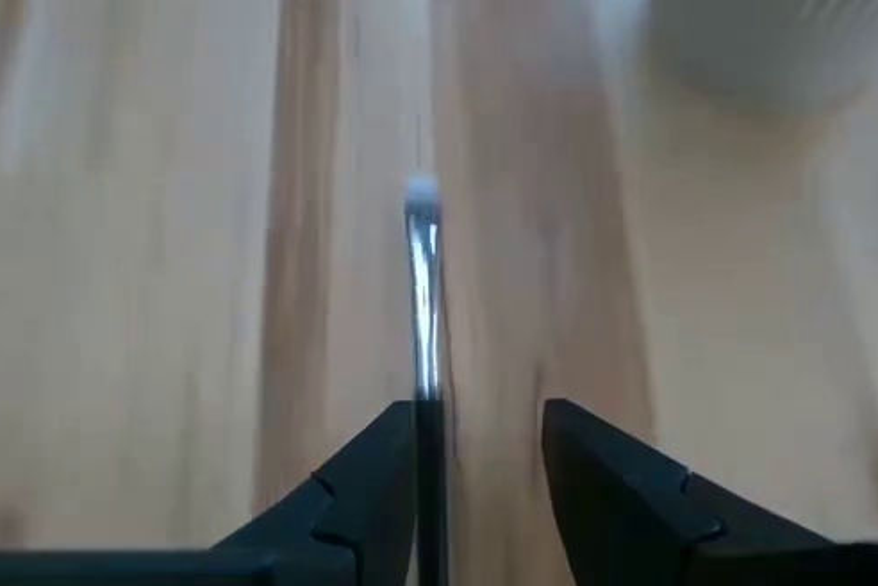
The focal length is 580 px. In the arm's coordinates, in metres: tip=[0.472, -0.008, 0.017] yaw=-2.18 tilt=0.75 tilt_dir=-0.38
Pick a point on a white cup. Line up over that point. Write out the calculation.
White cup: at (796, 43)
Going straight down, the gripper lands at: (498, 434)
Offset right in the image ≈ 0.069 m
Offset up in the image ≈ 0.079 m
Image right, in the arm's axes = (cos(yaw), sin(yaw)) = (cos(-2.18), sin(-2.18)) = (-0.572, -0.820)
Image up, in the arm's axes = (-sin(yaw), cos(yaw)) = (0.820, -0.572)
Move = offset right × image right + offset up × image up = 0.069 × (-0.572, -0.820) + 0.079 × (0.820, -0.572) = (0.025, -0.102) m
Goal = tip + move = (0.472, -0.008) + (0.025, -0.102) = (0.497, -0.110) m
Length of the move = √(0.025² + (-0.102)²) = 0.105 m
Lined up already (within 0.02 m)? 0.105 ≥ 0.02, so no
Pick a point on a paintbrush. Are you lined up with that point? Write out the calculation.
Paintbrush: at (423, 340)
Going straight down, the gripper lands at: (498, 434)
Offset right in the image ≈ -0.016 m
Offset up in the image ≈ 0.022 m
Image right, in the arm's axes = (cos(yaw), sin(yaw)) = (cos(-2.18), sin(-2.18)) = (-0.572, -0.820)
Image up, in the arm's axes = (-sin(yaw), cos(yaw)) = (0.820, -0.572)
Move = offset right × image right + offset up × image up = -0.016 × (-0.572, -0.820) + 0.022 × (0.820, -0.572) = (0.027, 0.001) m
Goal = tip + move = (0.472, -0.008) + (0.027, 0.001) = (0.499, -0.007) m
Length of the move = √(0.027² + 0.001²) = 0.027 m
Lined up (within 0.02 m)? 0.027 ≥ 0.02, so no
